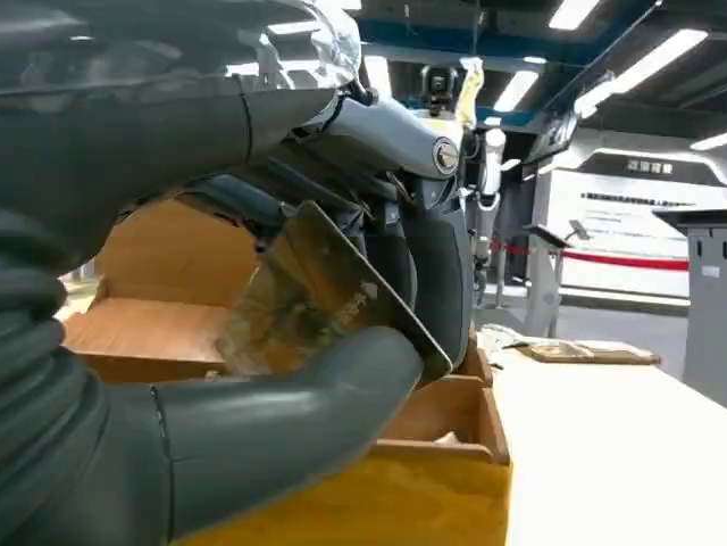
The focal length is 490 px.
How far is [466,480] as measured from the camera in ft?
0.50

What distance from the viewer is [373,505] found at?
15.4 centimetres

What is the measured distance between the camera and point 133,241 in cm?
30.6

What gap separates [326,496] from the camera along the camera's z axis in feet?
0.50

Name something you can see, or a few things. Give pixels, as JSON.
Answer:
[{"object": "box", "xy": [184, 329]}, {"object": "glossy gold-brown card", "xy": [308, 298]}]

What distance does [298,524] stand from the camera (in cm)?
15.4

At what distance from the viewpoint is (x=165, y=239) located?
308 millimetres
